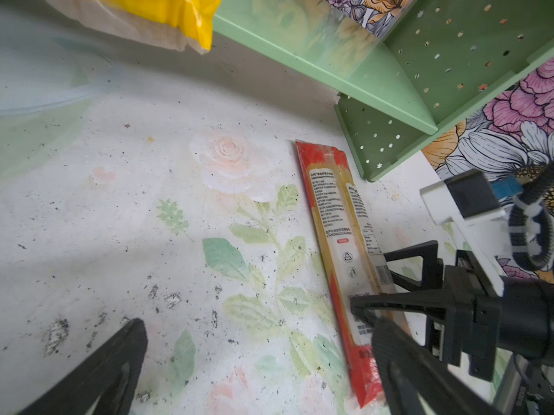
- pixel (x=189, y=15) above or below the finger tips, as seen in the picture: above
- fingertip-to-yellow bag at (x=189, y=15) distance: 12.9 cm
